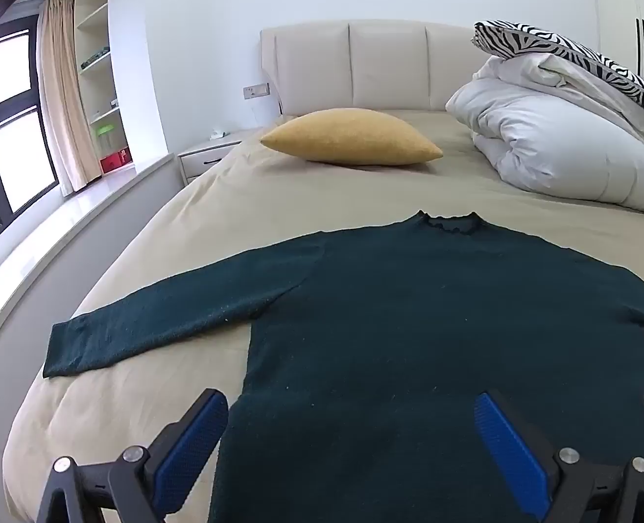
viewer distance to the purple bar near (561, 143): No purple bar in this image
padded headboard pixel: (349, 67)
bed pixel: (300, 199)
